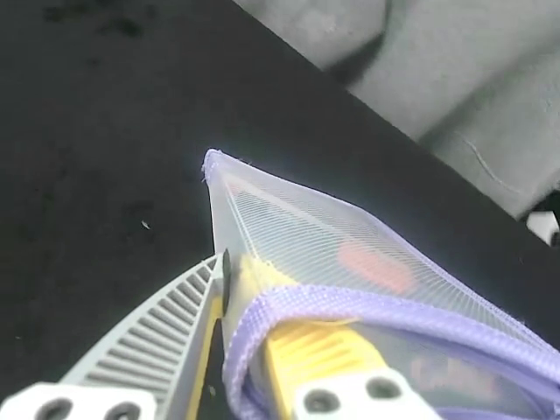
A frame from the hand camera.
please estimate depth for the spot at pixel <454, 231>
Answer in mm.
380mm
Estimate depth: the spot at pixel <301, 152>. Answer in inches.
14.6in
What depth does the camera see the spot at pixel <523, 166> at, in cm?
58.7cm
